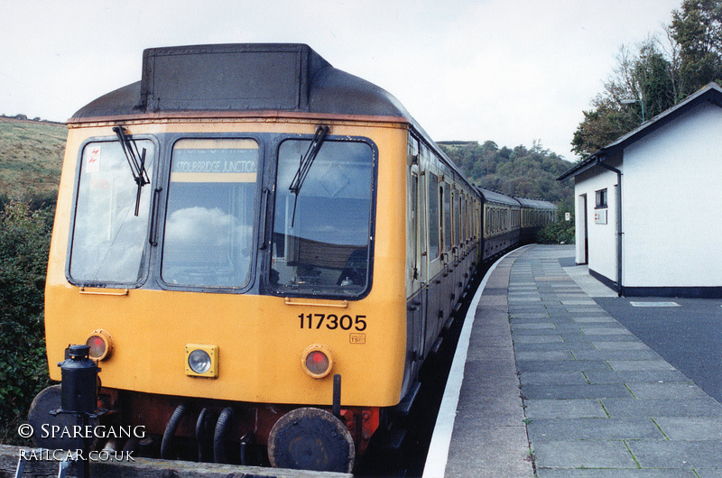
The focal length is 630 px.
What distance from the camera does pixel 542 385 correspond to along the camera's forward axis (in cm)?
661

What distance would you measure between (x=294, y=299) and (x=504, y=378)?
388 cm

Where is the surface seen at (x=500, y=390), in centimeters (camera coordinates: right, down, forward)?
(144, 157, 645)

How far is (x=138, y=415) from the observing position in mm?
4207

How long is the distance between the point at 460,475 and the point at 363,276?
158 centimetres

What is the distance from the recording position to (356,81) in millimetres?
4156

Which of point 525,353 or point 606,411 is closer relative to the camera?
point 606,411

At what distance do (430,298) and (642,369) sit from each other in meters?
3.07

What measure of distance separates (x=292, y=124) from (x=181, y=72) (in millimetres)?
837

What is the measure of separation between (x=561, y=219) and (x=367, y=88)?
39.8 metres

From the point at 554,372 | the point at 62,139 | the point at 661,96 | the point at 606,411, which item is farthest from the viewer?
the point at 62,139

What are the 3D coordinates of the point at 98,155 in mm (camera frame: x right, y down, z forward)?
(-1777, -566, 4238)

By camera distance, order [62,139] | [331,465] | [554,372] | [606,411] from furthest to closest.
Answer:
[62,139] → [554,372] → [606,411] → [331,465]

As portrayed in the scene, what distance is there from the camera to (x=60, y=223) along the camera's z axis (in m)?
4.28

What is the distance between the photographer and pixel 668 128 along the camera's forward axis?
42.8 ft

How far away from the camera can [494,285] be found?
16812 mm

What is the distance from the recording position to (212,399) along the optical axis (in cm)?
401

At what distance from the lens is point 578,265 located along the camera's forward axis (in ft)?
71.9

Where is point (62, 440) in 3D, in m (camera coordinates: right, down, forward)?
(-1.84, 1.25, 3.86)

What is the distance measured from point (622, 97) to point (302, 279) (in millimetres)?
39902

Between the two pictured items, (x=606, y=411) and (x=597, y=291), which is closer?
(x=606, y=411)

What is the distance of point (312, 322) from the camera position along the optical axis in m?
3.87

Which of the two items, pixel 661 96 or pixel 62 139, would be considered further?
pixel 62 139
